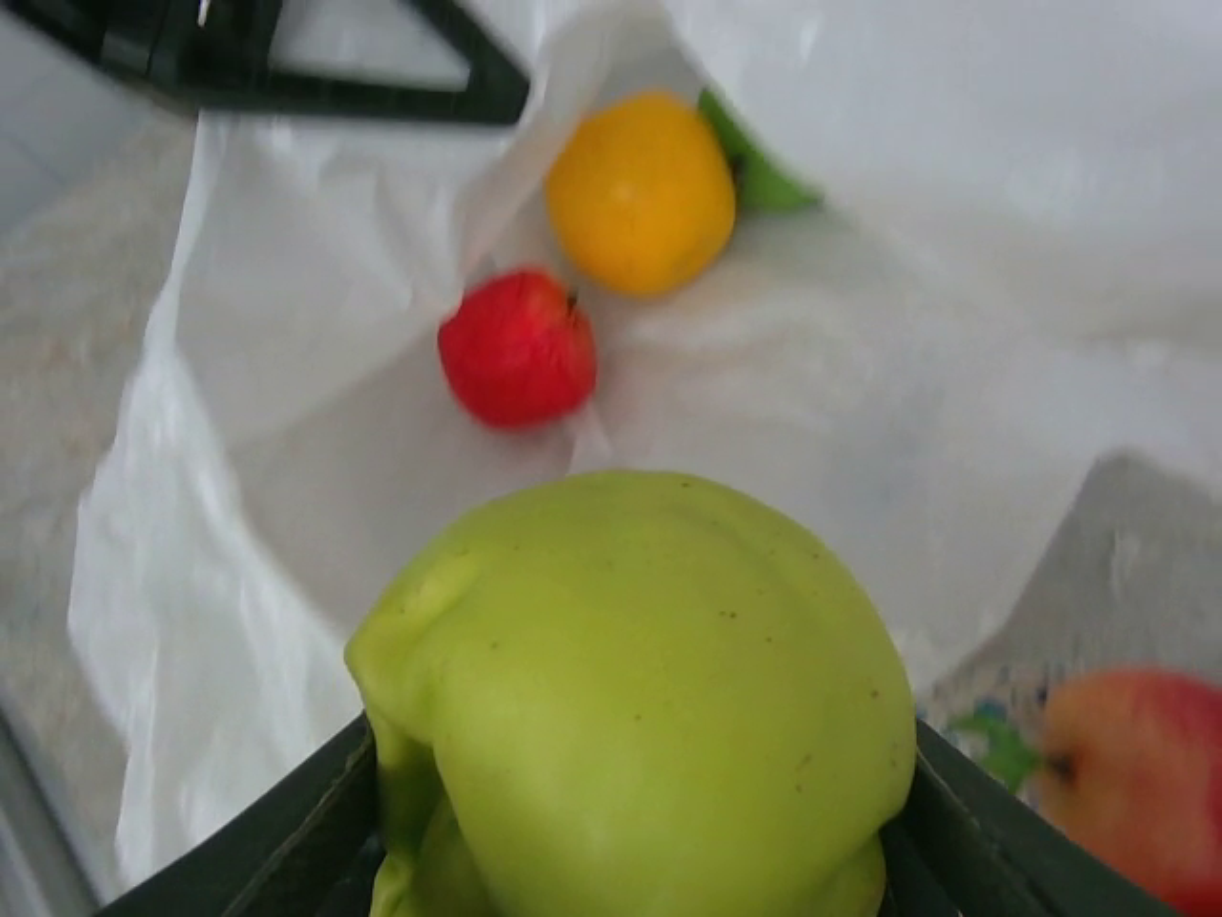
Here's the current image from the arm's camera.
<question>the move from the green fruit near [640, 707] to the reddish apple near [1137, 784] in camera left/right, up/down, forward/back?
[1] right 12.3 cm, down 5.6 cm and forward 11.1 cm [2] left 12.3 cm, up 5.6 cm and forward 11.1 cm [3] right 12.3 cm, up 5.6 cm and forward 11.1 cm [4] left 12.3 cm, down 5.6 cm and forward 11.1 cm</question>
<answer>1</answer>
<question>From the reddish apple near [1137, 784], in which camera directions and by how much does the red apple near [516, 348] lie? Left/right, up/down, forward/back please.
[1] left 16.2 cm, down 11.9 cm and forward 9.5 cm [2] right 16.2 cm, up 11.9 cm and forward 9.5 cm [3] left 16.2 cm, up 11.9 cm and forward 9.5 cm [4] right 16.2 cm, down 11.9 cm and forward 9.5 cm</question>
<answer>3</answer>
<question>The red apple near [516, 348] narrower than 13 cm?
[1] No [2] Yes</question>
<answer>2</answer>
